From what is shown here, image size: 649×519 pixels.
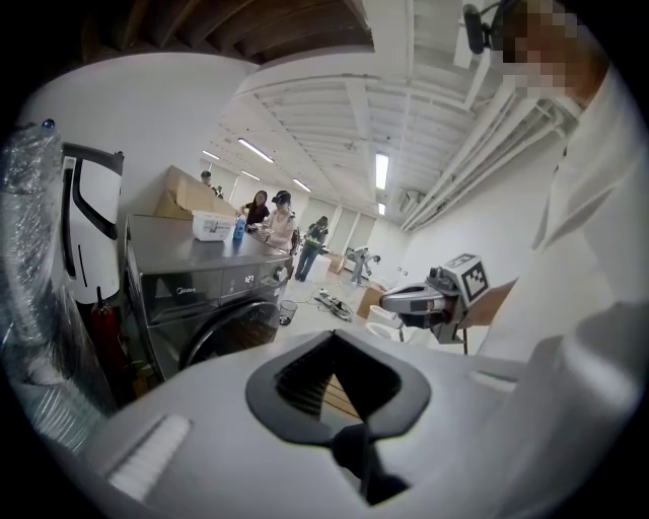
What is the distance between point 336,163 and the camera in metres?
3.28

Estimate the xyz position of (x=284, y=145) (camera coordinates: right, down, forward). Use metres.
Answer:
(-1.014, -2.678, 3.093)

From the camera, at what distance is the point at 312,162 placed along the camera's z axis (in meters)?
3.60

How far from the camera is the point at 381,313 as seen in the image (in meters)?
2.35

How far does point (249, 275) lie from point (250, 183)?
604.5 centimetres

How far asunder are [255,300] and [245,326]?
10.1 cm

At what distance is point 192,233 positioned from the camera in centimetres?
48.0

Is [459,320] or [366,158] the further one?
[366,158]

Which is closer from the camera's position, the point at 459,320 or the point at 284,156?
the point at 459,320

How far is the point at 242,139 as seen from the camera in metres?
2.70

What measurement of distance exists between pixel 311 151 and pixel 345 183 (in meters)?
1.51

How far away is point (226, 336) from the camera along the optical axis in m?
0.40

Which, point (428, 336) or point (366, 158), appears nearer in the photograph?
point (428, 336)

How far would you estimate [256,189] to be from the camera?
16.719ft

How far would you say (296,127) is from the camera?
7.453 ft

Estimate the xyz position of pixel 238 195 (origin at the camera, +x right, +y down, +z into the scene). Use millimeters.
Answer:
(-3371, -2397, 5137)

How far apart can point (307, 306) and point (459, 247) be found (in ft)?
8.00
